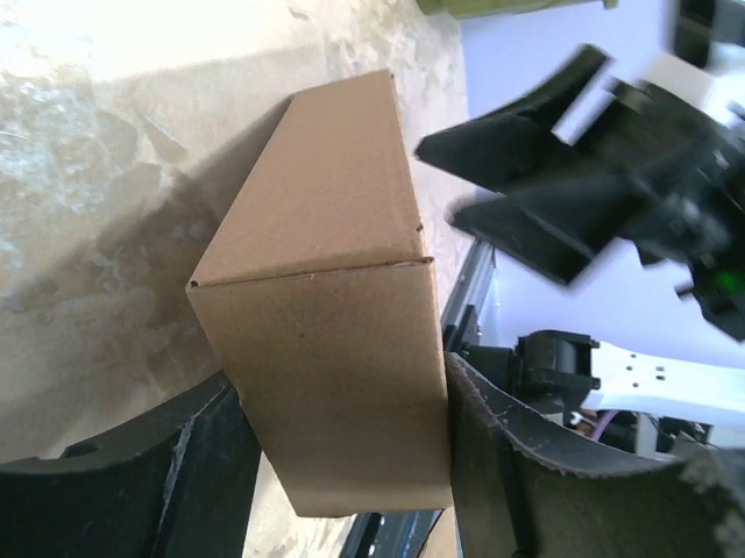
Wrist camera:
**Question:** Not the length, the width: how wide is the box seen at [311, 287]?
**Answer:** My estimate is 5 centimetres.

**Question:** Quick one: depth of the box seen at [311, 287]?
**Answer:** Estimated at 9 centimetres.

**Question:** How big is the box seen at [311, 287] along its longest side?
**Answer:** Best guess, 14 centimetres.

